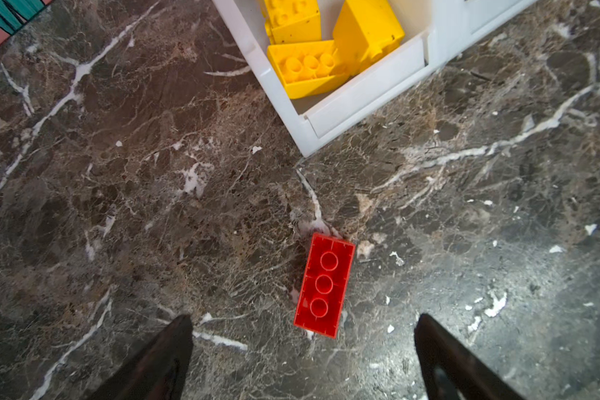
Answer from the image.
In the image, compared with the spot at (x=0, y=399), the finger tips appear higher.
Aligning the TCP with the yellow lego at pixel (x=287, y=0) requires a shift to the left.
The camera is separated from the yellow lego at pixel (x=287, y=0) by 17.6 cm.
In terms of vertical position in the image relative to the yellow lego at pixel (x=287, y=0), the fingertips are further down.
